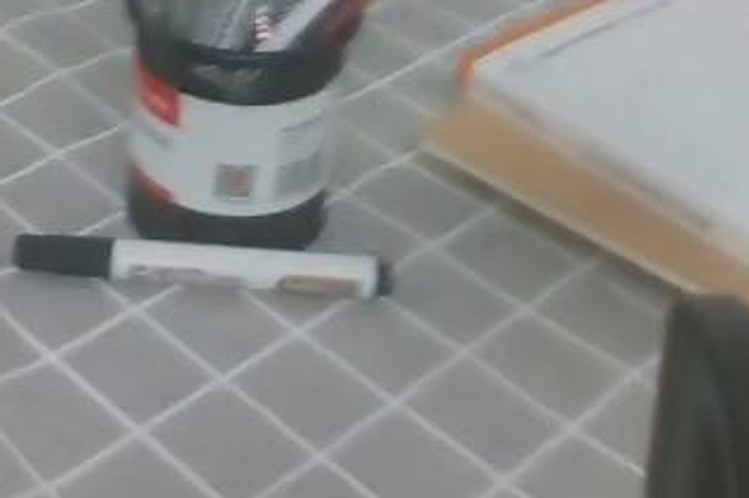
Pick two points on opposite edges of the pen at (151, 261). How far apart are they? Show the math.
Real span ≈ 14.1 cm
Endpoints: (12, 252), (391, 279)
Apparent span = √((391 − 12)² + (279 − 252)²) = 380 px
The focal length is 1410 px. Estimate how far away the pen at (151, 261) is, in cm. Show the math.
Depth = focal length × real span ÷ apparent span = 1410 × 14.1 ÷ 380 = 52.3 cm
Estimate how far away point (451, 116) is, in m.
0.625
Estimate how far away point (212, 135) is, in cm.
50.5
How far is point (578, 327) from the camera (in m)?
0.519
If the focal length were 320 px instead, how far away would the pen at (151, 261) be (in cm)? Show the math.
Depth = focal length × real span ÷ apparent span = 320 × 14.1 ÷ 380 = 11.9 cm
